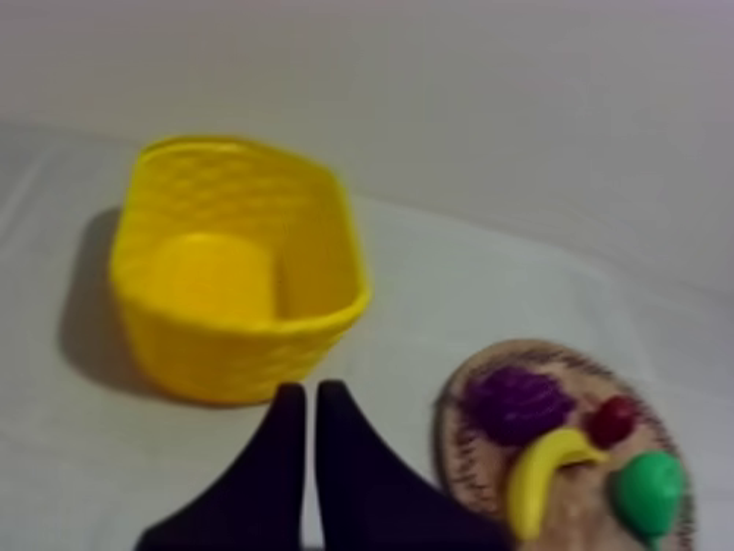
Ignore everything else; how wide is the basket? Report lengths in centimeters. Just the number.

19.2

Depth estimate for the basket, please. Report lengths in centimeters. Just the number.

56.4

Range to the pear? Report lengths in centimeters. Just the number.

43.1

